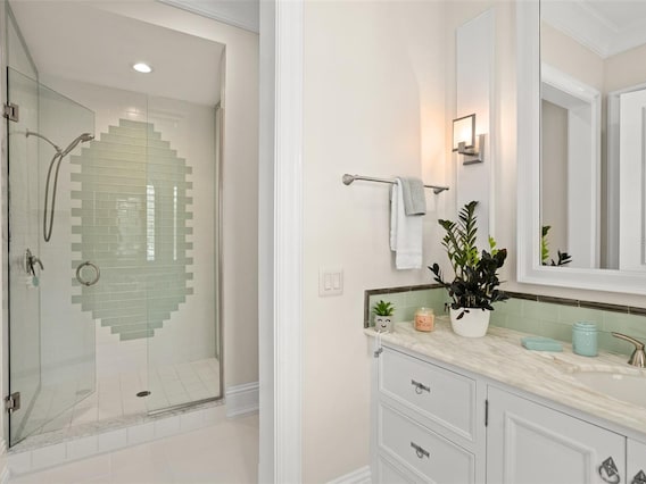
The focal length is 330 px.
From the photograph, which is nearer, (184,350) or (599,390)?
(599,390)

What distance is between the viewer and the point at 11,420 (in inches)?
74.5

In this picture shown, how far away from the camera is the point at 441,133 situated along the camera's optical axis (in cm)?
193

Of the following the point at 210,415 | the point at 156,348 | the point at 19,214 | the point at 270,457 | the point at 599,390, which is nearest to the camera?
the point at 599,390

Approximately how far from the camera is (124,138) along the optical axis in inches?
107

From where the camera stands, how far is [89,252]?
259cm

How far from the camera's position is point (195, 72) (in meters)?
2.71

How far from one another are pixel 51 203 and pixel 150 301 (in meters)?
1.04

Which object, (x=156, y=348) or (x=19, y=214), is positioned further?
(x=156, y=348)

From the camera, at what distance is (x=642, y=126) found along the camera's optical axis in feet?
4.09

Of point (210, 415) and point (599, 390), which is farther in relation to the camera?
point (210, 415)

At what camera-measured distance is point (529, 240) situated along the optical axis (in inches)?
61.6

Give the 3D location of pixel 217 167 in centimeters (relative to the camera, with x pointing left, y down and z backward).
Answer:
(90, -64, -284)

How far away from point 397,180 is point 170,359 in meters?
2.52

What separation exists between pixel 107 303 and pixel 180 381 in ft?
2.85

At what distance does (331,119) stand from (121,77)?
2.25 m

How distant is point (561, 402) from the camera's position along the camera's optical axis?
36.5 inches

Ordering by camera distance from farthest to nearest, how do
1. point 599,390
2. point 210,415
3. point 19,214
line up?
point 210,415 > point 19,214 > point 599,390

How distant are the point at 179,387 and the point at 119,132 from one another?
2110 millimetres

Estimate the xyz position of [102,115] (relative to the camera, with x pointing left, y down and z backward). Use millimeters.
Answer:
(1773, -1019, -2654)

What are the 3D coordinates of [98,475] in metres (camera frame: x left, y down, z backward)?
(1.22, 1.26, -1.78)

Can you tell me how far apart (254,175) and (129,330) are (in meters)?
1.71

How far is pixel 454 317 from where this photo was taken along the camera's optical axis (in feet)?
4.98
